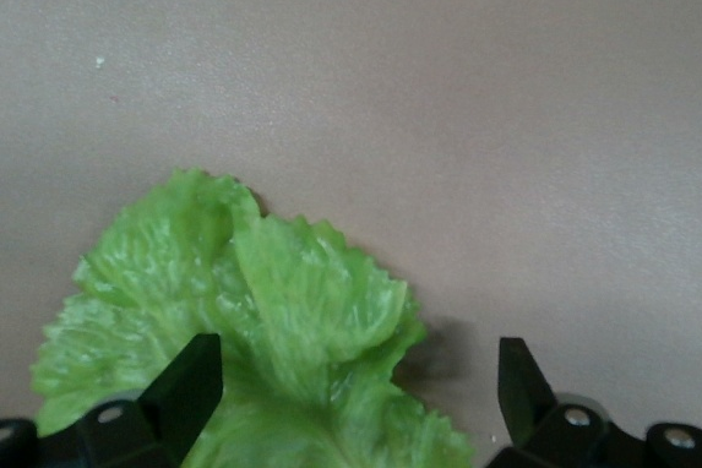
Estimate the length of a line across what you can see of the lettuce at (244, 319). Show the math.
Actual size: about 12.0 cm
Endpoints: (58, 319), (417, 319)
Size in pixels = 417 - 58 = 359 px
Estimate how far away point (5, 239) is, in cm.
15.9
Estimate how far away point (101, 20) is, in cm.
16.5
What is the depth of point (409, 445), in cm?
15.2
